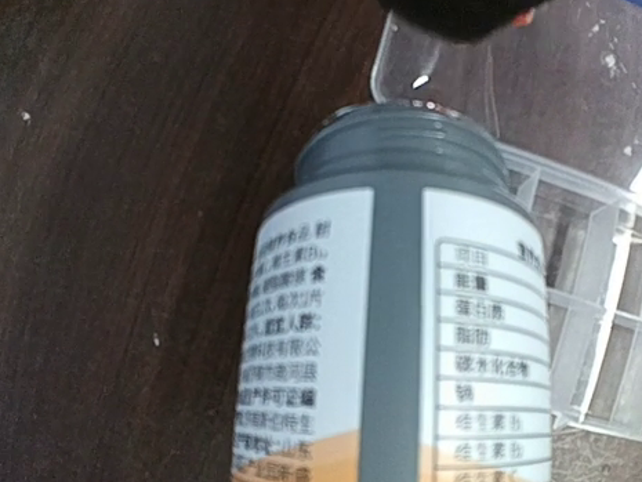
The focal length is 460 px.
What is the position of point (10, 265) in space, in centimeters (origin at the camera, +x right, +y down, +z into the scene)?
(-12.2, 0.9, 15.6)

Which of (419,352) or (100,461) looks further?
(100,461)

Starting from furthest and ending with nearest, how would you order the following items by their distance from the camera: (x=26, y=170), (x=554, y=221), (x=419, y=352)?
1. (x=26, y=170)
2. (x=554, y=221)
3. (x=419, y=352)

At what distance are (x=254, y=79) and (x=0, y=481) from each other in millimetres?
186

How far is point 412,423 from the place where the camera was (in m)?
0.049

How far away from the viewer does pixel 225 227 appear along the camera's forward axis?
144 mm

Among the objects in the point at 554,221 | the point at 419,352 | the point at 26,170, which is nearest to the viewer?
the point at 419,352

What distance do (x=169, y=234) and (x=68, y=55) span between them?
9.8cm

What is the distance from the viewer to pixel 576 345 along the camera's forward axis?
0.396 feet

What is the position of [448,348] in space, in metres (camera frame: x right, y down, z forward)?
(0.015, 0.013, 0.052)

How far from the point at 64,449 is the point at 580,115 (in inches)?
8.42

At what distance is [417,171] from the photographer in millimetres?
62

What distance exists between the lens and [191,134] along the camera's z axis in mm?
151

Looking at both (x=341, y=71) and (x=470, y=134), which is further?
(x=341, y=71)

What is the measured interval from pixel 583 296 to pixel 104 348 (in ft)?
0.507

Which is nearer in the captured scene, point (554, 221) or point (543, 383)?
point (543, 383)

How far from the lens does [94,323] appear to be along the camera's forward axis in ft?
0.478

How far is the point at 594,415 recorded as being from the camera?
11.7 centimetres

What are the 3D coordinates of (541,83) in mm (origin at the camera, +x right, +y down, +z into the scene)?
(72, -53, 136)

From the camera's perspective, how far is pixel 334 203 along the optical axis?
6.3 centimetres

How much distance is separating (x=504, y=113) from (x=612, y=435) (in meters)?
0.108

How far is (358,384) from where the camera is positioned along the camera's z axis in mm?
52
